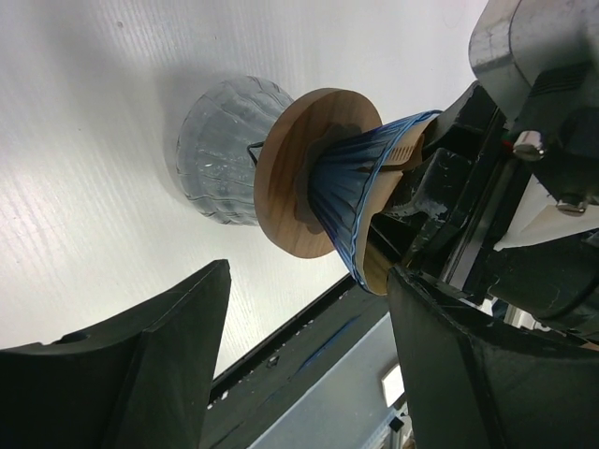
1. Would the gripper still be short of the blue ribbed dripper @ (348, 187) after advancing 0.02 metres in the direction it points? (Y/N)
Y.
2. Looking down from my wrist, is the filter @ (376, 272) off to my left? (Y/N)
N.
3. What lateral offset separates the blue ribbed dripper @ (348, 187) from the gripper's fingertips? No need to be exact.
Right: 0.02 metres.
